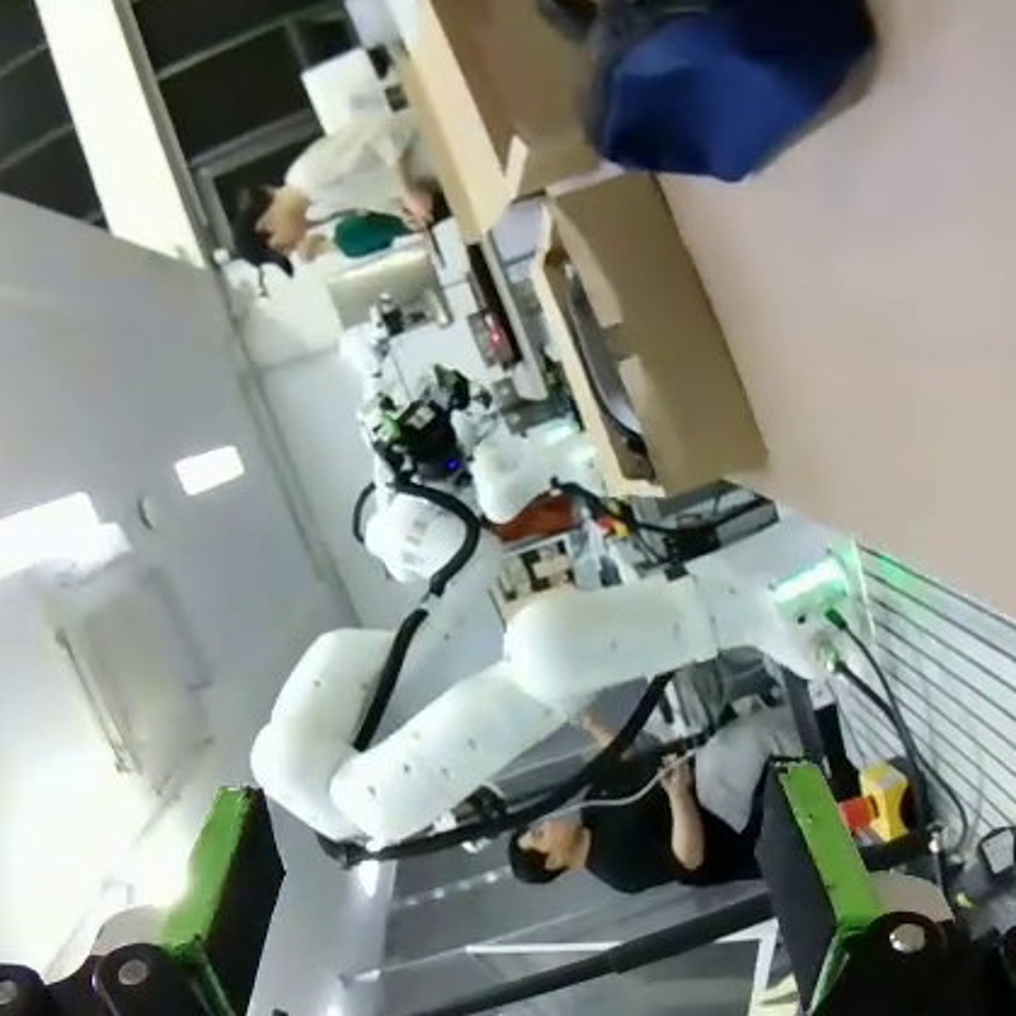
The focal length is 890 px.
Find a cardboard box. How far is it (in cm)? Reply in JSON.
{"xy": [617, 233], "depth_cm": 61.4}
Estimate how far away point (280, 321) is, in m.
6.01
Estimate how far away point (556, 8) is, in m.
0.48
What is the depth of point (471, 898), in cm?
458.4
